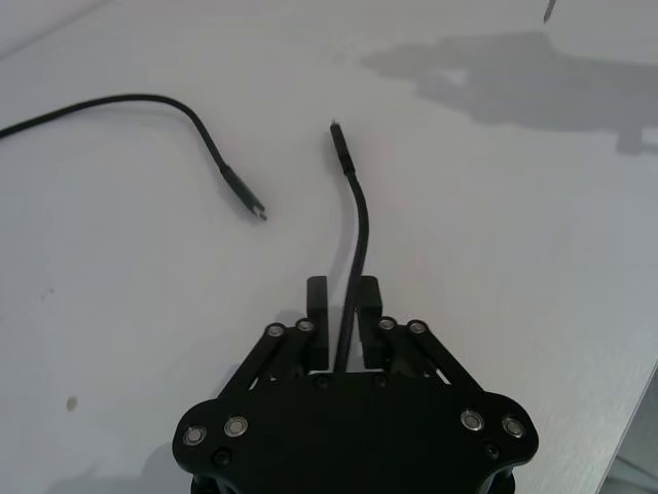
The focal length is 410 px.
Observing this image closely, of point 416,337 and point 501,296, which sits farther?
point 501,296

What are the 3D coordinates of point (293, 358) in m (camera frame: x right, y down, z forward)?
(-0.011, 0.036, 0.133)

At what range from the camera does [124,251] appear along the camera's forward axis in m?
0.215

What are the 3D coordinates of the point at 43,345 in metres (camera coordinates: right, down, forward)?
(-0.134, 0.046, 0.189)

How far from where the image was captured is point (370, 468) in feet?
0.282

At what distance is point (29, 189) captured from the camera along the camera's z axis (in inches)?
9.90

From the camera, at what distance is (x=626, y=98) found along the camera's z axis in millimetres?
240

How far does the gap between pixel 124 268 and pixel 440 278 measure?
0.159 meters

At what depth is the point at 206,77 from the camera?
0.301 m

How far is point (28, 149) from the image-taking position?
0.900ft

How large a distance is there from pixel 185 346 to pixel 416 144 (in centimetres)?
16.5

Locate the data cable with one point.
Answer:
(363,222)

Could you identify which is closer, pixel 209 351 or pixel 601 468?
pixel 601 468

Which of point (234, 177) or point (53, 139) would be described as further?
point (53, 139)

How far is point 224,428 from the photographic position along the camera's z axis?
0.316ft

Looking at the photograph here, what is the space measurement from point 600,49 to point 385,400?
29.3 centimetres

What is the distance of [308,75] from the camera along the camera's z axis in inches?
11.30

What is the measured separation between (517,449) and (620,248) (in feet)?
0.455
